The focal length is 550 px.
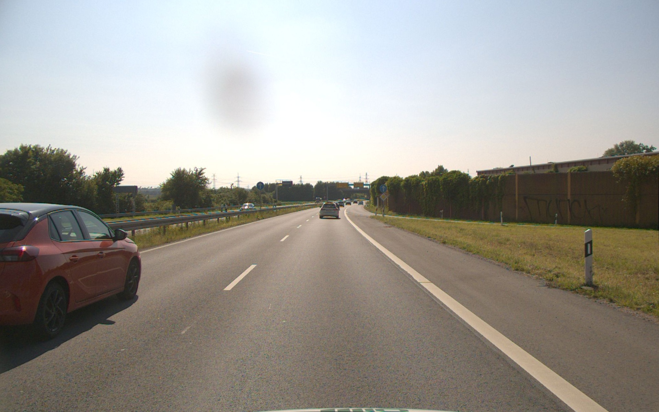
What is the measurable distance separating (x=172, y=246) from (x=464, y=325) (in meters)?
13.2

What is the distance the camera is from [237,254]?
1592 cm

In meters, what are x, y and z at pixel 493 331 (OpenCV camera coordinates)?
(1.92, 1.49, 6.71)

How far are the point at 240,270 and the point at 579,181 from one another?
1736 inches

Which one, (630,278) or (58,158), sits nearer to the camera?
(630,278)

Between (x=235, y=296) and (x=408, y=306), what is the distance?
9.12 ft

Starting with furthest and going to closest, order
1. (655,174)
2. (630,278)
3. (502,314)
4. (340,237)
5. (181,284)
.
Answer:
(655,174) → (340,237) → (630,278) → (181,284) → (502,314)

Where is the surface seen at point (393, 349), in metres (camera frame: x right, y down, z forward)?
(0.63, 1.50, 5.93)

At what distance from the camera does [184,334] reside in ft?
20.9

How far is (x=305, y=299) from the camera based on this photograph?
8.64 meters

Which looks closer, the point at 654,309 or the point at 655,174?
the point at 654,309

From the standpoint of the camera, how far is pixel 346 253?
16.6 meters

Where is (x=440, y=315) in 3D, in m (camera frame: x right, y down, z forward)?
(1.46, 1.48, 7.65)

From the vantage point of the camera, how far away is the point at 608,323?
7163 mm

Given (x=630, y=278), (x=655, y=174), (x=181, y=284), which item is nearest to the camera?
(x=181, y=284)

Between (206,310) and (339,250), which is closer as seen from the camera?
(206,310)

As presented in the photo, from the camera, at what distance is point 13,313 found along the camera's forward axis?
5.22m

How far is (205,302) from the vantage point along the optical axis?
8380mm

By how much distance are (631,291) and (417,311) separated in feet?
13.6

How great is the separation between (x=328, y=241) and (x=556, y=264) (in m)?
9.27

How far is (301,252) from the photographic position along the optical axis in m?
17.1

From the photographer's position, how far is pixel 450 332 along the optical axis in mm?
6712

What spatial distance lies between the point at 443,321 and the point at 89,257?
460 cm
